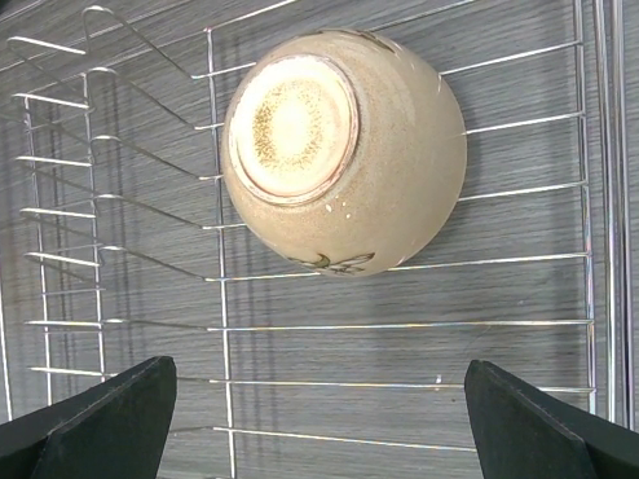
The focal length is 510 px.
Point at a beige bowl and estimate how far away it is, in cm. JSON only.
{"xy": [343, 143], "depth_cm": 19.0}
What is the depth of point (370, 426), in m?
0.29
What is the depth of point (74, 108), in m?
0.38
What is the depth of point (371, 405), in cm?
28.8
